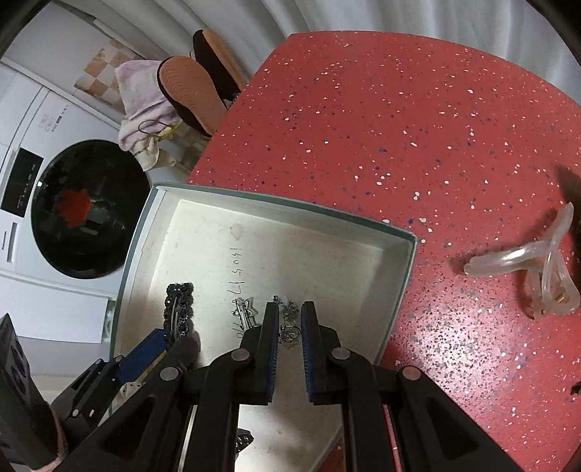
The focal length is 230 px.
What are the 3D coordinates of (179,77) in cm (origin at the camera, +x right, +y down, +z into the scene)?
(-21.7, -32.1, 34.3)

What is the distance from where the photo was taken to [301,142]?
0.574 ft

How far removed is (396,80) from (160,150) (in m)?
0.585

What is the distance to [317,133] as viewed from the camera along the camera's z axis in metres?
0.171

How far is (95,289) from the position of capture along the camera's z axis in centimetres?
63.9

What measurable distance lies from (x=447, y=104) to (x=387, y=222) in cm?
12.1

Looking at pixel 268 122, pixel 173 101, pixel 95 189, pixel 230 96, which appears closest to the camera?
pixel 268 122

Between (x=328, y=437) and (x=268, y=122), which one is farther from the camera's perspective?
(x=268, y=122)

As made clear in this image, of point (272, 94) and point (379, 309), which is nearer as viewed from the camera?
point (379, 309)

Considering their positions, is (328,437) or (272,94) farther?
(272,94)

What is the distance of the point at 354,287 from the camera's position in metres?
0.124

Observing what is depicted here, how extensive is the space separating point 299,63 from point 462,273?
0.845 feet

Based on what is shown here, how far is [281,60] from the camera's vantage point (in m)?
0.227

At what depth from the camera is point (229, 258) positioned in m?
0.162

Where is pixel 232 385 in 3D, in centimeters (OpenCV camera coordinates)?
(-1.7, 4.4, 5.8)

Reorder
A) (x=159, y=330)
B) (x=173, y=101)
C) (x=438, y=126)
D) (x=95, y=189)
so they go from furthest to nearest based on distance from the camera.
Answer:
(x=95, y=189)
(x=173, y=101)
(x=159, y=330)
(x=438, y=126)

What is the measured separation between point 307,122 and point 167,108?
484mm

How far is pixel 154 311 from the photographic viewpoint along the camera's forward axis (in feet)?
0.607

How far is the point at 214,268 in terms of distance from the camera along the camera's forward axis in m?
0.166

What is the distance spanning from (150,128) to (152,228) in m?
0.437

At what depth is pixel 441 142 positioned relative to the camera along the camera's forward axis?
5.06 inches

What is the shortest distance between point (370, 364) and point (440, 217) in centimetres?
9.8

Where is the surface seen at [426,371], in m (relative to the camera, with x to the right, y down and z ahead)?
(0.077, 0.073, 0.096)
